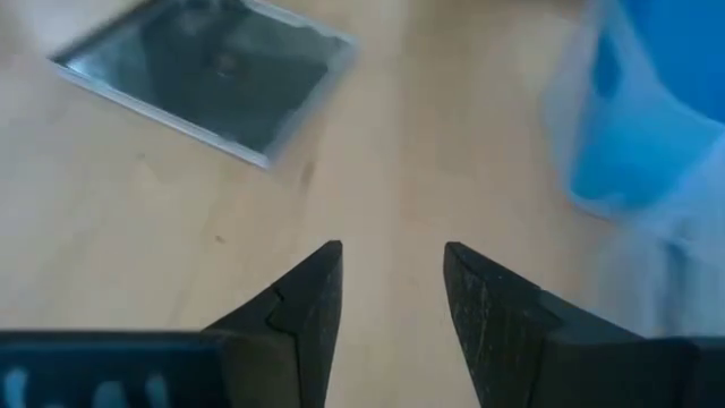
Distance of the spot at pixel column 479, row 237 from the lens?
Approximately 20.0 centimetres
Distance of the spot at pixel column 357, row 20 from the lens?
Approximately 29.3 centimetres
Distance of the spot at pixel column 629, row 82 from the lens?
Approximately 17.6 centimetres
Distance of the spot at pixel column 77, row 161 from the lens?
Approximately 18.9 centimetres
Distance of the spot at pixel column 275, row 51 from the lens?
Approximately 25.7 centimetres
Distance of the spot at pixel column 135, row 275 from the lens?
Approximately 16.2 centimetres
